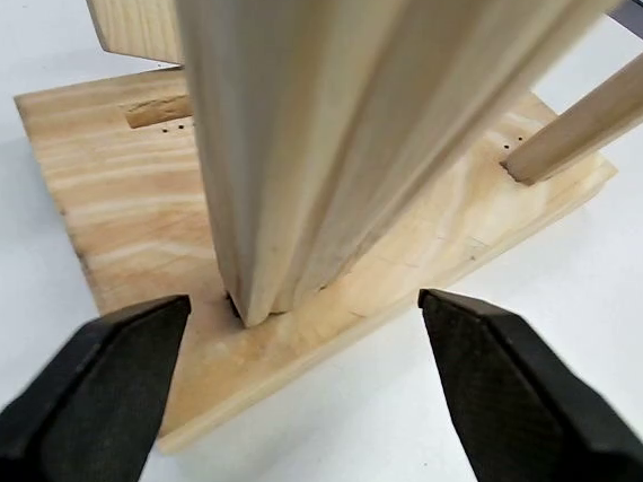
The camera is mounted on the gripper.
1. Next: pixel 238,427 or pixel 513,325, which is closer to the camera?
pixel 513,325
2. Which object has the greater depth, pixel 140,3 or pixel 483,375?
pixel 140,3
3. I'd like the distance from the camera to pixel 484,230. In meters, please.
about 0.159 m
